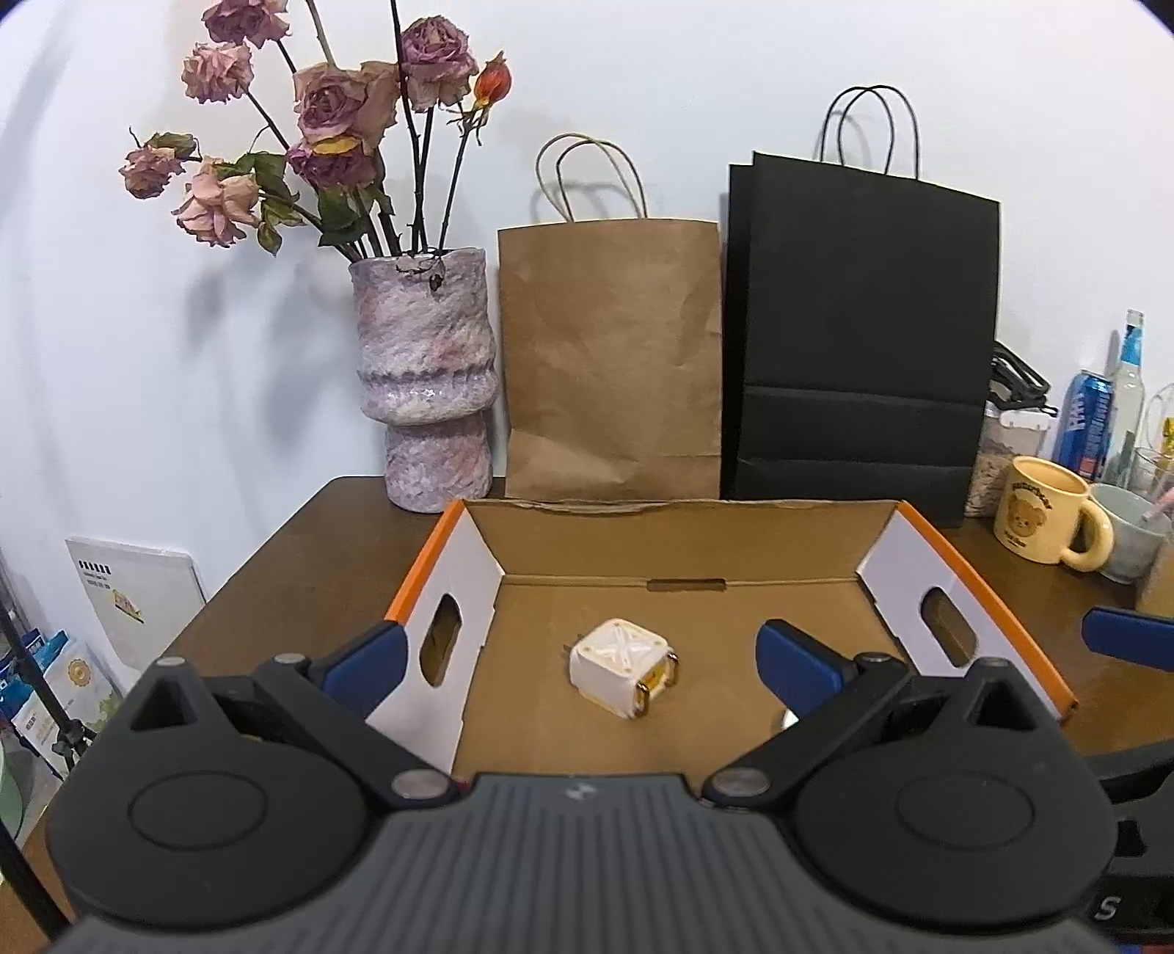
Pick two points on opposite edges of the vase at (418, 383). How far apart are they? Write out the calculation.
Actual size ~ 12.6 cm
Edge pixels: (362, 389), (497, 375)
Size in the image = sqrt((497 - 362)**2 + (389 - 375)**2) = 136 px
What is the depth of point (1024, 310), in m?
0.482
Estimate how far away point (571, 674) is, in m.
0.300
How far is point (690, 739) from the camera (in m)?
0.271
